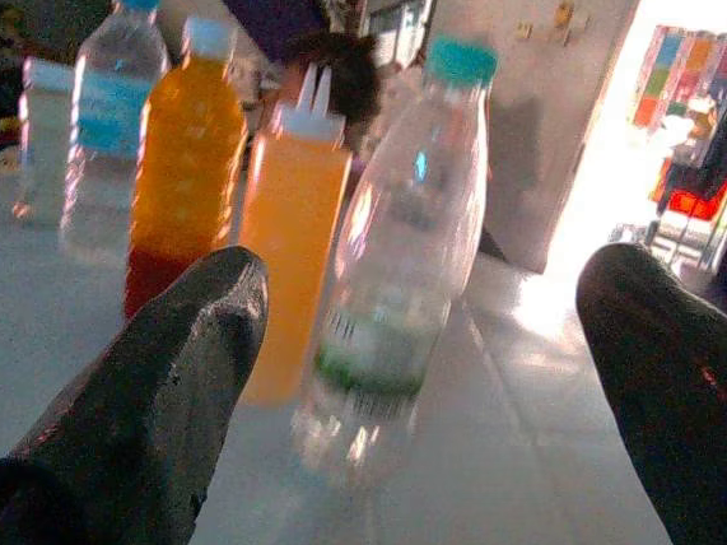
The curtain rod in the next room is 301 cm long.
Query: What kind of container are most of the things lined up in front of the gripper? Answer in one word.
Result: Bottles
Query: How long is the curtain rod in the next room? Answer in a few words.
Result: 301 cm
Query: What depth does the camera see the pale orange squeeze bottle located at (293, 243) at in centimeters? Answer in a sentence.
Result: It's 26.0 cm away.
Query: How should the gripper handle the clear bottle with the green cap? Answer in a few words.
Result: Grip gently to avoid crushing it
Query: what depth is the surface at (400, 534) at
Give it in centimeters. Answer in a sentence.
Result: I'd say 23.9 cm.
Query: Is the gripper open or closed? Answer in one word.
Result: Open
